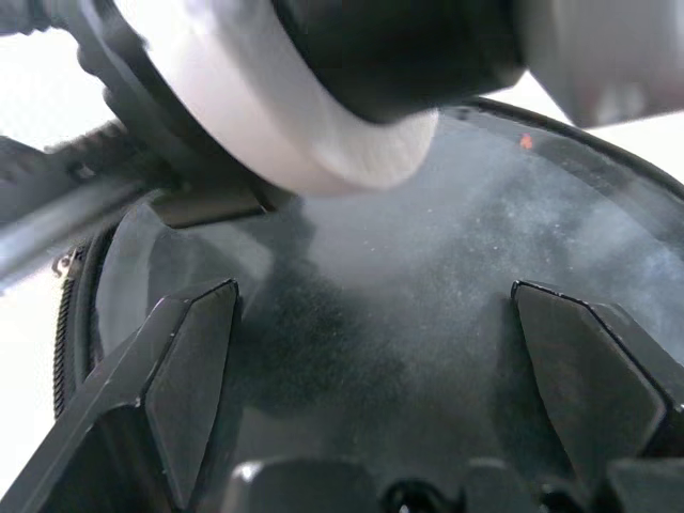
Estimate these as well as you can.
distance from the point at (206, 56) to the table tennis paddle at (428, 278) is roughly 82 mm
Between the point at (177, 471) and the table tennis paddle at (428, 278), the one that lies farther from the camera is the table tennis paddle at (428, 278).
The direct distance between the point at (193, 157) and the point at (519, 268) works out to 89 mm.
Between the point at (543, 151) and the point at (206, 56), the one lying at greater depth is the point at (543, 151).
